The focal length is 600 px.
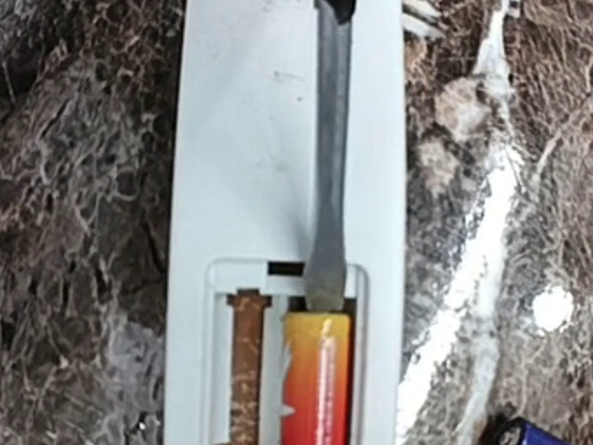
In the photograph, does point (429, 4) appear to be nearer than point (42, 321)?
No

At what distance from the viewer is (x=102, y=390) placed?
0.101 m

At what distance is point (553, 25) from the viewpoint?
12.7 centimetres

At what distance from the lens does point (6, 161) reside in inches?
4.13

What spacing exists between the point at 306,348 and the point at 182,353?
0.71 inches

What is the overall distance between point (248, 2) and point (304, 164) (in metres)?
0.028

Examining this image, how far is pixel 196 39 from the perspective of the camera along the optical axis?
0.090 meters

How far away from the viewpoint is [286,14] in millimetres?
92

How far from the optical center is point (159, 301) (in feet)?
0.344

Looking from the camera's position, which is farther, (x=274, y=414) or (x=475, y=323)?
(x=475, y=323)

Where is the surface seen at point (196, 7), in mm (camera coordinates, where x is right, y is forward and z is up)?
(-16, 90, 34)

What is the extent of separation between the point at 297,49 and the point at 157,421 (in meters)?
0.068

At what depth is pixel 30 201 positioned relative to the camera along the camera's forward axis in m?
0.104

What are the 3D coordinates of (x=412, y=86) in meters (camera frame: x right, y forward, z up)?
(0.024, 0.119, 0.028)

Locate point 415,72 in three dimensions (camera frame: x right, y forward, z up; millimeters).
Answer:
(25, 119, 31)

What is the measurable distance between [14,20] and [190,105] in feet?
0.173

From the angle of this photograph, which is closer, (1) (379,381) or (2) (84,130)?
(1) (379,381)

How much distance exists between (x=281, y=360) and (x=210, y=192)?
2.7 cm

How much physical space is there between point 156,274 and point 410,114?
0.058 metres

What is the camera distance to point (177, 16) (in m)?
0.114

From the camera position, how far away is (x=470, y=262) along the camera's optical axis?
11.4cm
